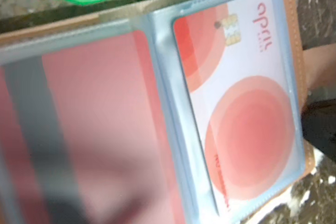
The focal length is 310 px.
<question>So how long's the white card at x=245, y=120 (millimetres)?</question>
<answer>Probably 84 mm.</answer>
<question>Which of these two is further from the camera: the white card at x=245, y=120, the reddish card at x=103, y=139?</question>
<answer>The white card.</answer>
